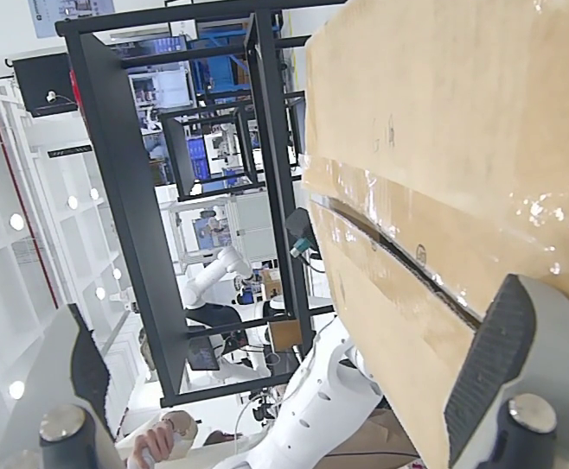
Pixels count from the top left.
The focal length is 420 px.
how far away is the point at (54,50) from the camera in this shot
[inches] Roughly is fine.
129
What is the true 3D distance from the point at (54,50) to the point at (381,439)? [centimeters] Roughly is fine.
357
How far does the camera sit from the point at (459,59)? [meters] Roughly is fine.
0.12
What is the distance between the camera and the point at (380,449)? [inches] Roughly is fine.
35
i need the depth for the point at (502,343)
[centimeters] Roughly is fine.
8
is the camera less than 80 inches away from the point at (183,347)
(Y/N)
Y
